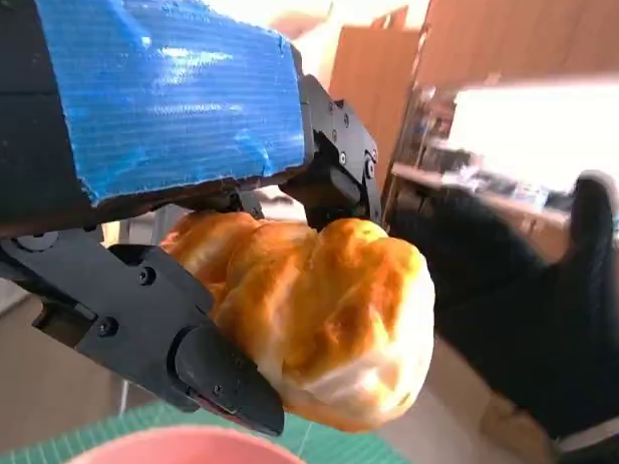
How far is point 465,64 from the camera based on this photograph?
2.45 metres

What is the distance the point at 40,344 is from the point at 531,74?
2.64m

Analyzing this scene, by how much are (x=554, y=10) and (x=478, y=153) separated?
826mm

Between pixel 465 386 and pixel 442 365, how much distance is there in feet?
0.55

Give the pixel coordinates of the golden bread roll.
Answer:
[316,321]

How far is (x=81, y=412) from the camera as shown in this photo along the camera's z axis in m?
1.23

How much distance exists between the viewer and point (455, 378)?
6.538 ft

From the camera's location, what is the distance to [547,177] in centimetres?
219.3

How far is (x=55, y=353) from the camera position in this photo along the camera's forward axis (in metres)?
1.48

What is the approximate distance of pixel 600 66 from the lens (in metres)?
1.81

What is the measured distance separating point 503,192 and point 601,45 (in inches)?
33.54

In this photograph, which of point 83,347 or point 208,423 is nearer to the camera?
point 83,347

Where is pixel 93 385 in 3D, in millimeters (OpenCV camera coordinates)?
(-755, 538, 1356)

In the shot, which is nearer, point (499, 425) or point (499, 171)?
point (499, 425)

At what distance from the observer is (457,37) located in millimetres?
2501

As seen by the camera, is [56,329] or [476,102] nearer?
[56,329]

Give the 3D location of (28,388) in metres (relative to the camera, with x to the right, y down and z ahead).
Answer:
(-0.931, 0.519, 1.279)

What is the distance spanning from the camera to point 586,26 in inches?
73.62
